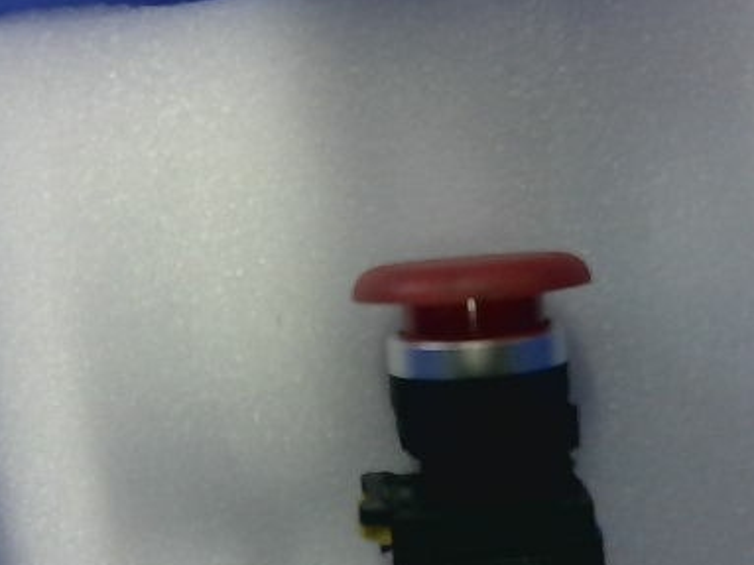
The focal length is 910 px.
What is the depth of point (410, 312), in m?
0.146
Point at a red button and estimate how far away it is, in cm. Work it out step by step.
Location: (469, 296)
Edges: (469, 259), (476, 339)
Apparent size = sqrt((476 - 469)^2 + (339 - 259)^2) = 80 px
Actual size ≈ 1.3 cm
Depth = focal length * actual size / apparent size = 910 * 1.3 / 80 = 14.8 cm
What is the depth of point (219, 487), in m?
0.171
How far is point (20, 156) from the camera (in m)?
0.171
